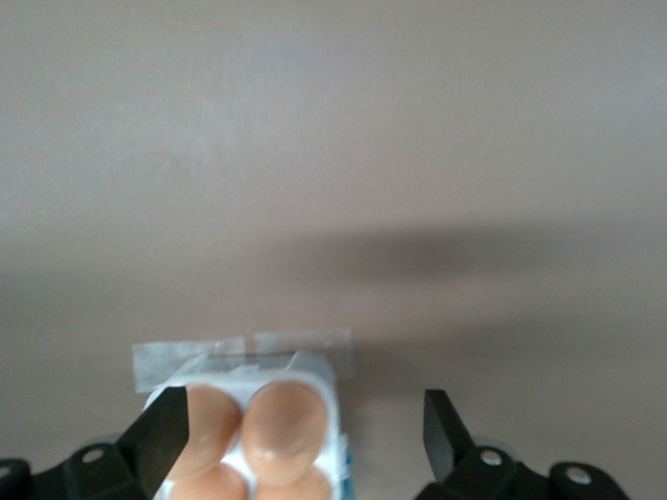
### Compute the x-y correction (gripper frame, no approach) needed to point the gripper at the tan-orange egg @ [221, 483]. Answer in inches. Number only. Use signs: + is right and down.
-1.9, 2.6

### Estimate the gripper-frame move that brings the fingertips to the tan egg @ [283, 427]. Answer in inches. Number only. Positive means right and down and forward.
-0.6, 1.1, 1.1

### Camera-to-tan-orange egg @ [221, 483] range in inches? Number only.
8.2

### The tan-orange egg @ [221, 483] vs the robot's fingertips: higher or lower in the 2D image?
lower

